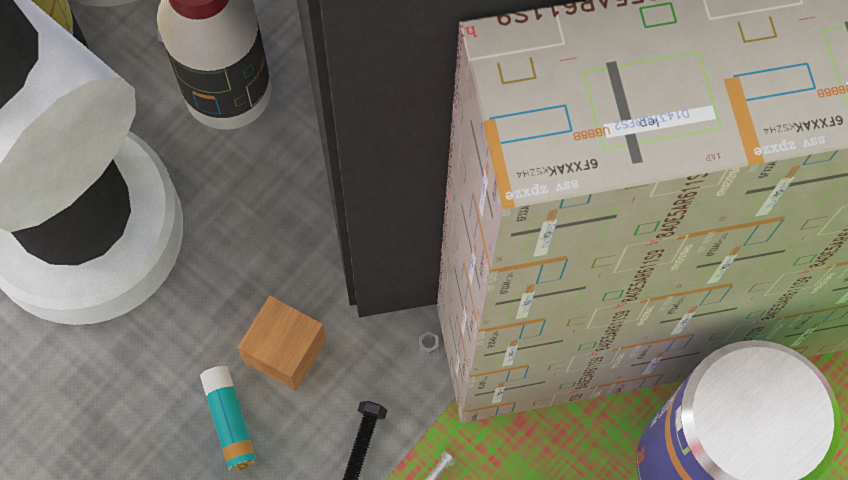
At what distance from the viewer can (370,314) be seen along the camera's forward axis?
27.06 inches

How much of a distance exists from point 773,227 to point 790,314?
142 mm

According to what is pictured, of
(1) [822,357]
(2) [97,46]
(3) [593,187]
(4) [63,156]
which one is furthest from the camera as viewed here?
(2) [97,46]

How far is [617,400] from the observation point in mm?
677

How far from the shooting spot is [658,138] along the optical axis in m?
0.389

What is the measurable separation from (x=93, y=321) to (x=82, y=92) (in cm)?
19.8

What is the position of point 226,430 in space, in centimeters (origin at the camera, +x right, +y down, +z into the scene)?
(-9.6, 9.3, 65.5)

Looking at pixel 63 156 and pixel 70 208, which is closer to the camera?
pixel 63 156

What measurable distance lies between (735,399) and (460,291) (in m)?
0.122

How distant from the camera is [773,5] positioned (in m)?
0.404

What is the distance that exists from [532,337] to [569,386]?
113 millimetres

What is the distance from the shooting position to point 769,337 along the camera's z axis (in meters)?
0.620

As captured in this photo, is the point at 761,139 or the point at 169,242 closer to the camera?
the point at 761,139

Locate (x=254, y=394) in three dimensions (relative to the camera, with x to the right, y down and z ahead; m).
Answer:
(-0.085, 0.078, 0.675)

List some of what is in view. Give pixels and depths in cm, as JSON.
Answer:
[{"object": "block", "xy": [282, 343], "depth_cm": 65.3}, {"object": "nut", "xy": [423, 337], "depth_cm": 68.1}]

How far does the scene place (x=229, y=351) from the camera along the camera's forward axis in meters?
0.682

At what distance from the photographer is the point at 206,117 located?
711 mm

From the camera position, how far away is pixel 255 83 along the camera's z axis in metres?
0.692
